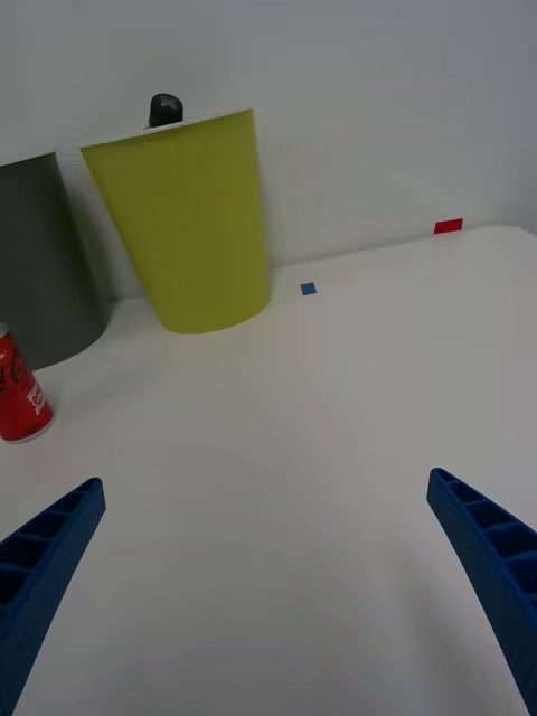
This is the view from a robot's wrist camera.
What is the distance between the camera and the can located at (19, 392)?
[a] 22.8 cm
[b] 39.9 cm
[b]

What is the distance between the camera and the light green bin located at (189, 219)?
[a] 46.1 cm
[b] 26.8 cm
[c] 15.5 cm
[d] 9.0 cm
[a]

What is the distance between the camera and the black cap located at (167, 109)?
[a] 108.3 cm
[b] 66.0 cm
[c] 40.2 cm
[c]

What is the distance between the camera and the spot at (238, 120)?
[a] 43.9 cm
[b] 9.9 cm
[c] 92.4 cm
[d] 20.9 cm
[a]

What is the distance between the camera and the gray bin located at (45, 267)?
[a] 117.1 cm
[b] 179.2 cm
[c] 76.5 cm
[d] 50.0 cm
[d]

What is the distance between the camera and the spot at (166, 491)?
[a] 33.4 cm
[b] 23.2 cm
[a]

